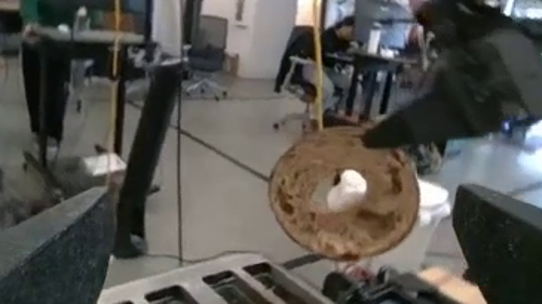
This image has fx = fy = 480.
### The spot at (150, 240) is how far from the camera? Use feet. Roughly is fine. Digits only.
8

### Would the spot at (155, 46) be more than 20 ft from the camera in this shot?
No.

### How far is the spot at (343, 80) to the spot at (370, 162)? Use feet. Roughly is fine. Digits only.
14

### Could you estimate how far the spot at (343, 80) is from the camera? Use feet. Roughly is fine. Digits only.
14

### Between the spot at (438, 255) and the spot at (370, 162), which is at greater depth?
spot at (438, 255)

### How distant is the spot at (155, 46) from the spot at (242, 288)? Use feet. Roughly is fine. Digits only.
8

